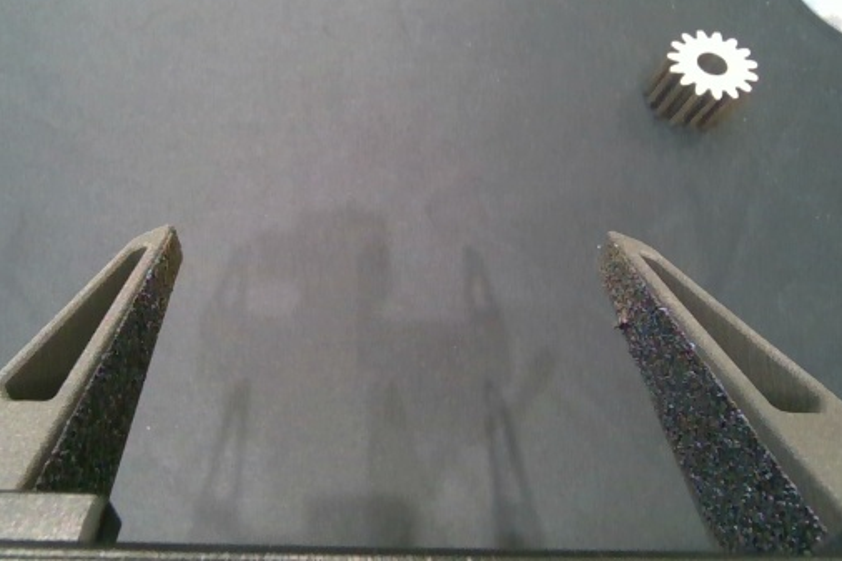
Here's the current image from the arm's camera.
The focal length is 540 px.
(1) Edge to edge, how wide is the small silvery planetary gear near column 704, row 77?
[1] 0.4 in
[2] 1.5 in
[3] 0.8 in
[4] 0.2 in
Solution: [2] 1.5 in
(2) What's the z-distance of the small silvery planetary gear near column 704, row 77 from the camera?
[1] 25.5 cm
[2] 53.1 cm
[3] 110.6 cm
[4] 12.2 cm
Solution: [1] 25.5 cm
